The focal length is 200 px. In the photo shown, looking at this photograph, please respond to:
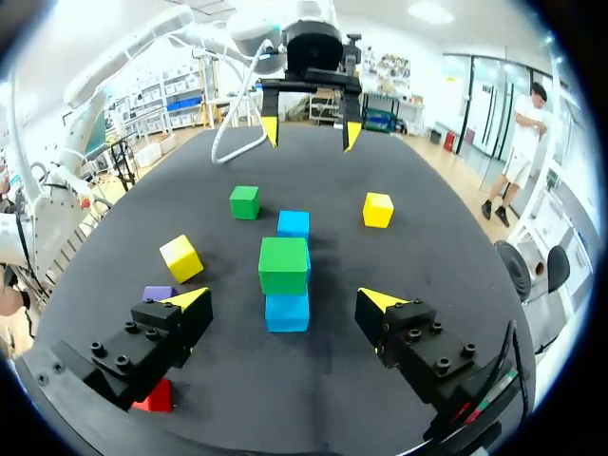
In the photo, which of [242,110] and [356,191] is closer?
[356,191]

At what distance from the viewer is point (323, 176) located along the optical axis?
0.332 m

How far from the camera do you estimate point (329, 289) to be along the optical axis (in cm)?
17.1

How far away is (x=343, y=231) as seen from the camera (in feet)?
0.753

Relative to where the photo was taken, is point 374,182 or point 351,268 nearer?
point 351,268

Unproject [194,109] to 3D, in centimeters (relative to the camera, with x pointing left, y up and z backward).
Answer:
(213.0, 245.3, -356.7)

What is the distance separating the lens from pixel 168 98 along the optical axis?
3.380 metres

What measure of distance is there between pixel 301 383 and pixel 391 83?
4.869 m

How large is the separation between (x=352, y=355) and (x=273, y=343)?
6.2 cm

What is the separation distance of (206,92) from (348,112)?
438.4 centimetres

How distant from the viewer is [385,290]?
166mm

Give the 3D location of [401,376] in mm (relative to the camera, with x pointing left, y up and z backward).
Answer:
(-85, -120, -102)

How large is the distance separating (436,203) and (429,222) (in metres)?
0.068

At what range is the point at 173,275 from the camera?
6.95 inches

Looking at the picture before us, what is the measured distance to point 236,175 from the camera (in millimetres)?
335

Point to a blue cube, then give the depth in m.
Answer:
[287, 312], 0.127 m

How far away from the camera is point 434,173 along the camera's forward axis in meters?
0.373

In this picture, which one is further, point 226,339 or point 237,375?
point 226,339
